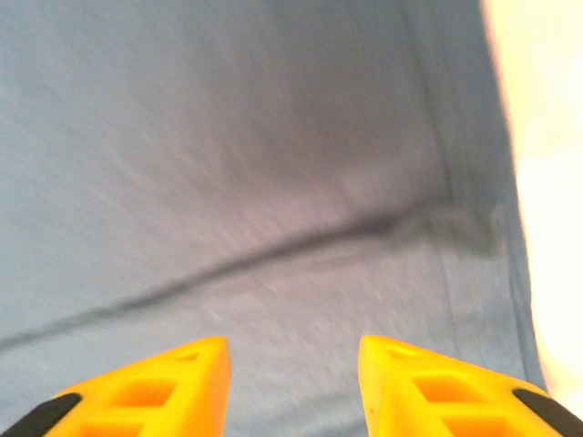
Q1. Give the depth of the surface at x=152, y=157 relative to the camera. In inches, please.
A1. Roughly 5.1 in

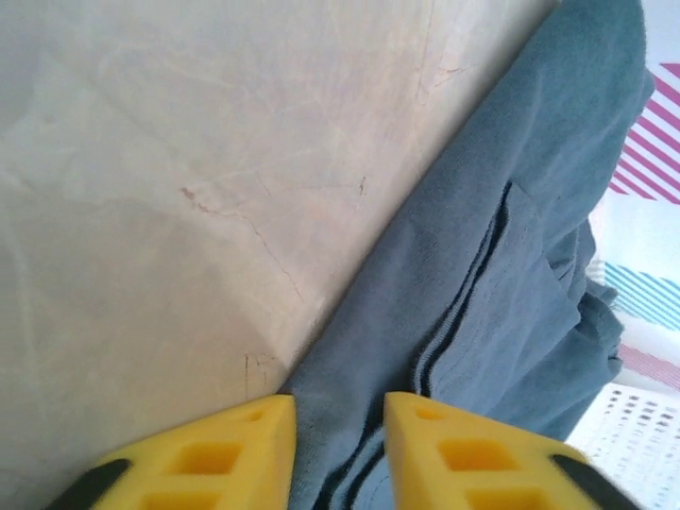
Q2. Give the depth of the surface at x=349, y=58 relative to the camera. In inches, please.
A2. Roughly 2.8 in

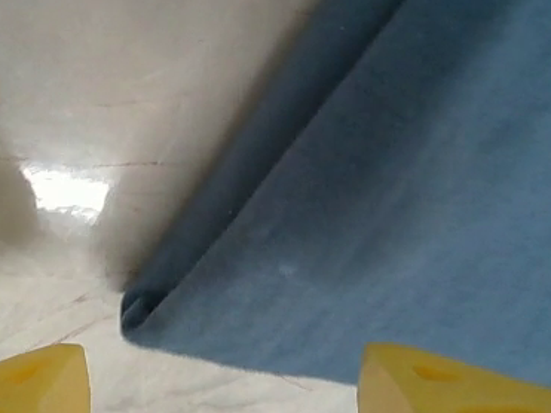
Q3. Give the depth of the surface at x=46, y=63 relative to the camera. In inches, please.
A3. Roughly 3.1 in

